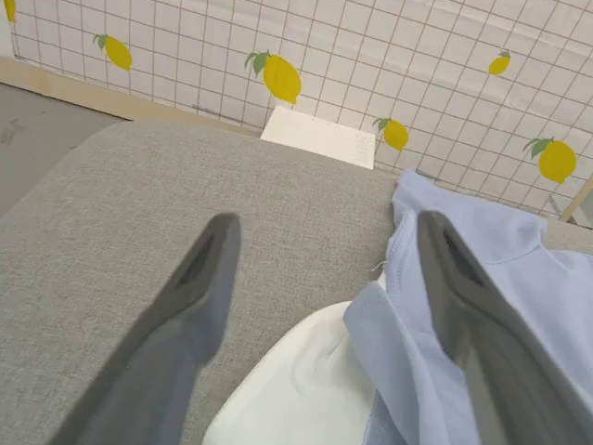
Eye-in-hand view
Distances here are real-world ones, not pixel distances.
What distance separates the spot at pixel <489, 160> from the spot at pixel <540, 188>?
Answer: approximately 4.9 inches
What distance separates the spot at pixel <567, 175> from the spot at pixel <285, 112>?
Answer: approximately 22.3 inches
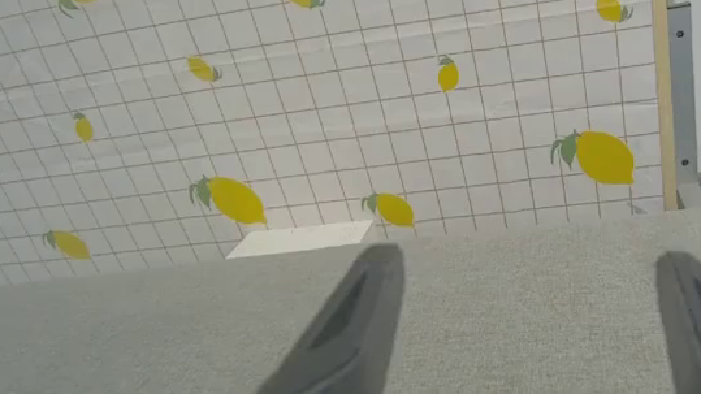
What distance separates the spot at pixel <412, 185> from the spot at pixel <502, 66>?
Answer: approximately 8.6 inches
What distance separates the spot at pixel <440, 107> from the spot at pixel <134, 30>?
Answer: approximately 16.8 inches
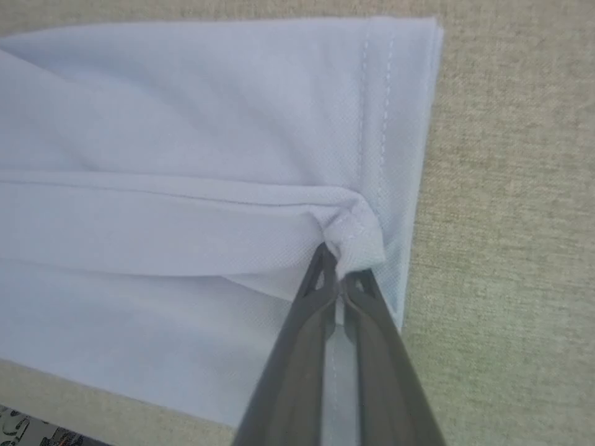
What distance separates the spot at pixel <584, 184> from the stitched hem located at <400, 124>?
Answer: approximately 2.2 inches
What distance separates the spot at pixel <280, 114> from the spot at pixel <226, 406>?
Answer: approximately 4.5 inches
